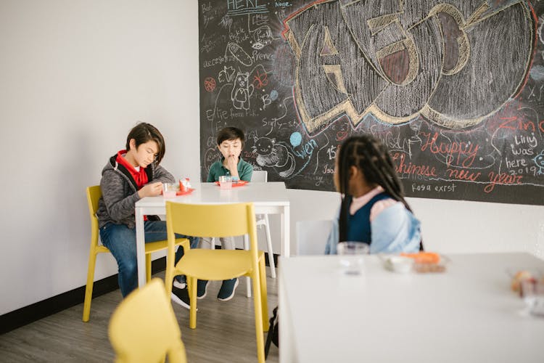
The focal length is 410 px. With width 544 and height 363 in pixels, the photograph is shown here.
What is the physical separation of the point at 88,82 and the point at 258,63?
141 centimetres

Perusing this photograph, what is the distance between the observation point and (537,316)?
3.15 feet

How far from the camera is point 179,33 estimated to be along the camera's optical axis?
3734 millimetres

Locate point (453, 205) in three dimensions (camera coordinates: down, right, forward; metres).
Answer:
(0.17, 1.30, 2.91)

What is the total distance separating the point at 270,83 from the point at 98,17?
141 cm

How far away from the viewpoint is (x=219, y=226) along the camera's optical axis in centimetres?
190

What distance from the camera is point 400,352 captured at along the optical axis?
825mm

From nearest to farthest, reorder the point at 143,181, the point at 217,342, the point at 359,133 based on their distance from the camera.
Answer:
the point at 217,342
the point at 143,181
the point at 359,133

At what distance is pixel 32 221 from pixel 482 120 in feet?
9.80

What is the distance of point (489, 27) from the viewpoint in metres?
2.65

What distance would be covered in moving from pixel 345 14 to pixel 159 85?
164 cm

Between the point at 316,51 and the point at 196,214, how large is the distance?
198cm

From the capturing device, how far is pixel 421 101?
9.57 feet

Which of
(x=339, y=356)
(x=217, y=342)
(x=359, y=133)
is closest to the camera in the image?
(x=339, y=356)

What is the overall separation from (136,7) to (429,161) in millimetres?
2550

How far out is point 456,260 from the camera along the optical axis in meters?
1.36

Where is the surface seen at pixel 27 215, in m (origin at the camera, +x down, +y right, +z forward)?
(0.21, -1.52, 2.53)

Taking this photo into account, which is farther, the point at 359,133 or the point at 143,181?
the point at 359,133

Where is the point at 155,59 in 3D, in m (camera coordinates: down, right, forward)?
(-1.04, -0.99, 3.46)

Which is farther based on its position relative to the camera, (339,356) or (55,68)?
(55,68)

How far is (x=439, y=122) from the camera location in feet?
9.41

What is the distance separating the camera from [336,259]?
1.36 meters
